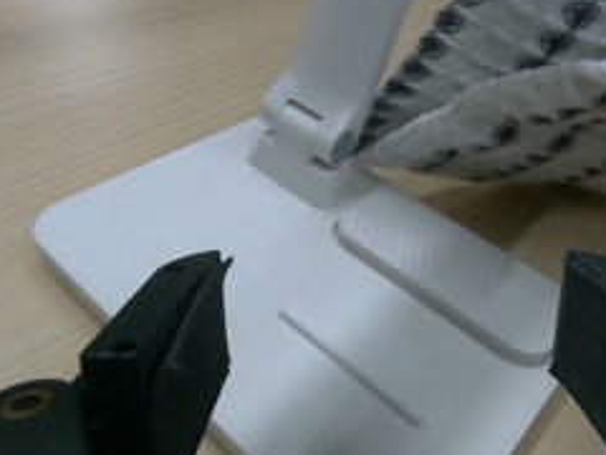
The spot at pixel (364, 213) or the spot at pixel (571, 102), farther from camera? Answer in a sentence.
Of the spot at pixel (364, 213) and the spot at pixel (571, 102), the one with the larger depth is the spot at pixel (364, 213).
Of the two, the spot at pixel (231, 74) and the spot at pixel (167, 350), which is closest to the camera? Answer in a sentence.
Comparing the spot at pixel (231, 74) with the spot at pixel (167, 350), the nearer to the camera is the spot at pixel (167, 350).
So how far is the spot at pixel (6, 413) from the spot at pixel (364, 213)? I need it in inches. Answer in a sentence.
The vector from the spot at pixel (6, 413) to the spot at pixel (364, 213) has a length of 6.1 inches.
Find the distance between the spot at pixel (6, 413) and the camera. I need it in inches. Answer in a sentence.
The camera is separated from the spot at pixel (6, 413) by 2.5 inches.
What's the depth to the spot at pixel (347, 393)? I need it in inches. Answer in a sentence.
The spot at pixel (347, 393) appears at a camera distance of 6.0 inches.
Can you tell how far the spot at pixel (251, 327) is from the camera? I need it in inches. Answer in a sentence.
The camera is separated from the spot at pixel (251, 327) by 6.6 inches.
